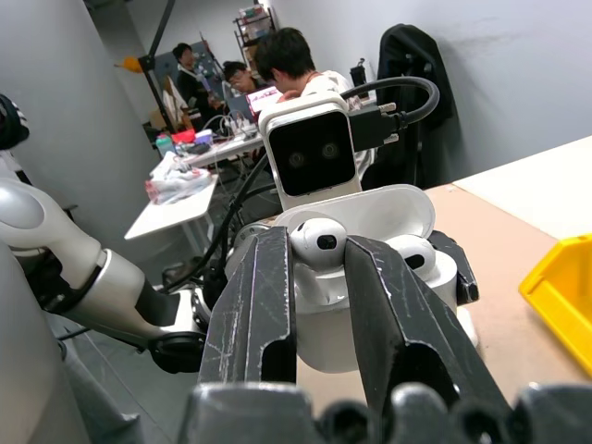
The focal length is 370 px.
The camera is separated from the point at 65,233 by 11.1 inches.
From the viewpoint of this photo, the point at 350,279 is 3.7 inches away.
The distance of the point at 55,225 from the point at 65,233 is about 0.4 inches.
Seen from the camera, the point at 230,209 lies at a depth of 10.4 inches.
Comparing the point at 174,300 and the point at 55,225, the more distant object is the point at 174,300.
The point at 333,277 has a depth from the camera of 4.4 inches.
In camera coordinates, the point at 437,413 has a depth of 1.9 inches.
